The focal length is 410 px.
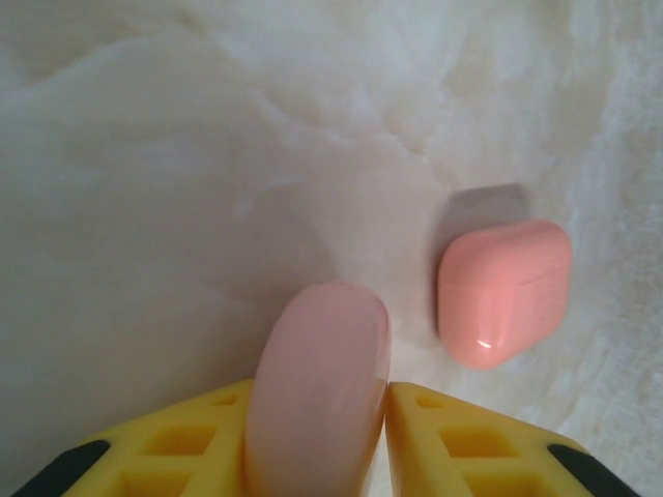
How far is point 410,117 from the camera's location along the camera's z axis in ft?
0.372

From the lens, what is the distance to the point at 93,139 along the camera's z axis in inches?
2.70

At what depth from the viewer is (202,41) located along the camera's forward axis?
0.253ft

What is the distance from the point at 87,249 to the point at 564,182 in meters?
0.182

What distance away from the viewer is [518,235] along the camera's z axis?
12.5cm

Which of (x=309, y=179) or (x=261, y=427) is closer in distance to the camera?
(x=261, y=427)

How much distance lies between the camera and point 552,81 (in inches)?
6.22

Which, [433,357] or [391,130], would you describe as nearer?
[391,130]

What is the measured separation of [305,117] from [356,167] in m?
0.019

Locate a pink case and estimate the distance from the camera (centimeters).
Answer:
(316,383), 6.1 centimeters

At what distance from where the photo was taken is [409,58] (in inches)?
4.34

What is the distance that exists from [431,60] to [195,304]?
0.304 feet

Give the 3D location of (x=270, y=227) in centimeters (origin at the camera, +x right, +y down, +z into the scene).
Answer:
(-1.2, -0.6, 9.2)

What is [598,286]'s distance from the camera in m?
0.217

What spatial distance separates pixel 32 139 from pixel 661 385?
43.4cm

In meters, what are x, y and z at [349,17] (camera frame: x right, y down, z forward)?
(0.006, -0.056, 0.097)

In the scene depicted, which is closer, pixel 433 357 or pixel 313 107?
pixel 313 107

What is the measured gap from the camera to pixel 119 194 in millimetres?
72
